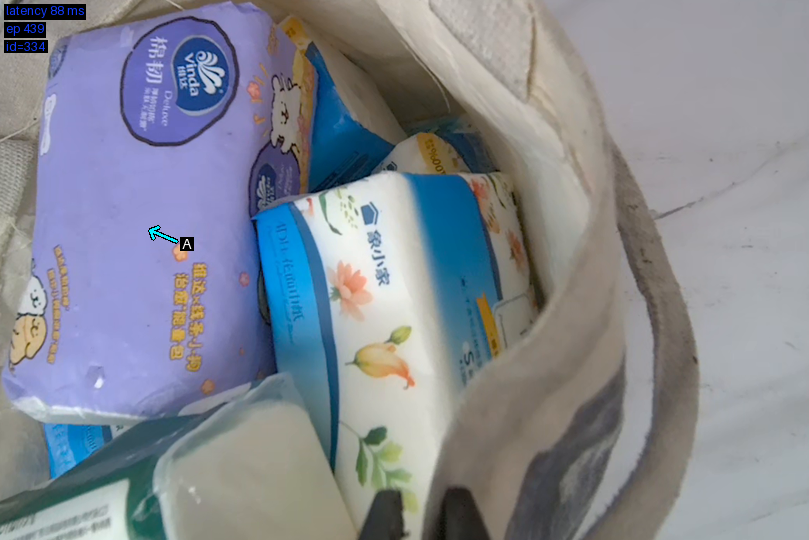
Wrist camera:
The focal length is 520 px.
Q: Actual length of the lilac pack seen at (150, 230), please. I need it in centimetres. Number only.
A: 12.9
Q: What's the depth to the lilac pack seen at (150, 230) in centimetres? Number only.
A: 16.7
